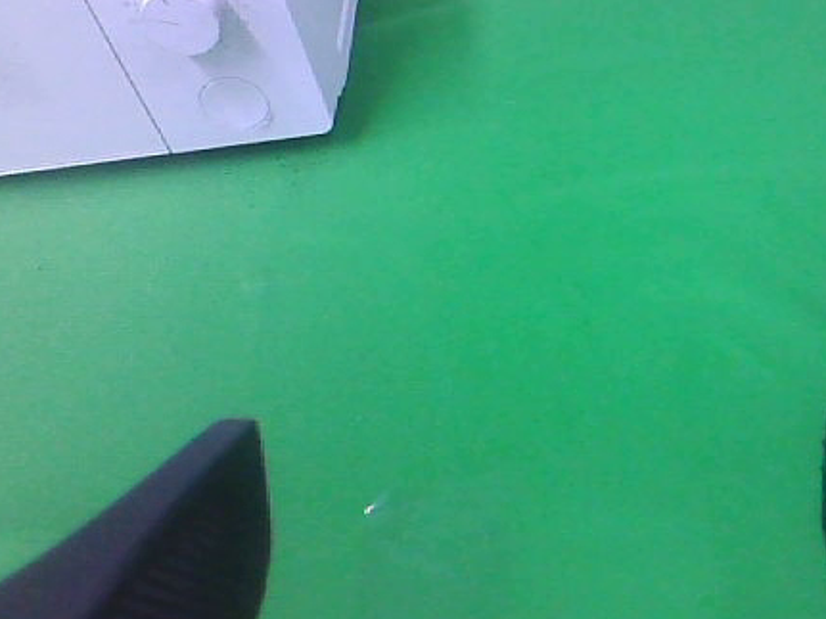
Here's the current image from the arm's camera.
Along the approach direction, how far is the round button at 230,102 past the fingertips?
39.7 cm ahead.
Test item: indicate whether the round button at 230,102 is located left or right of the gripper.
For the round button at 230,102, it's left.
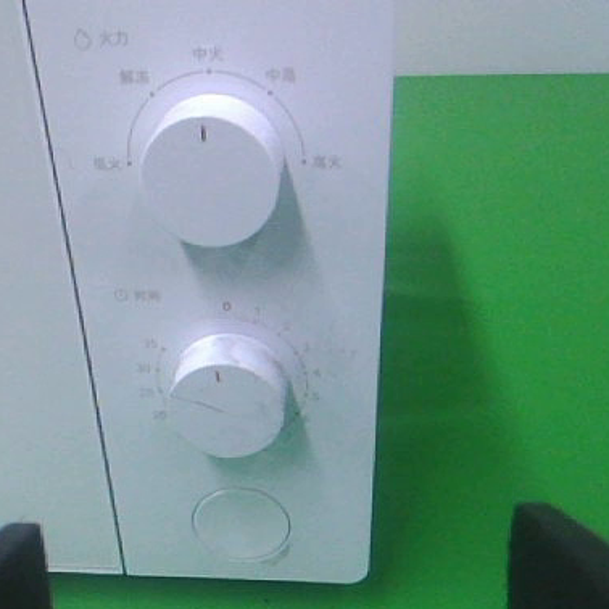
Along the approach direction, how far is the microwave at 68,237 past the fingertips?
13.4 cm ahead.
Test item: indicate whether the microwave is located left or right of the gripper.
For the microwave, it's left.
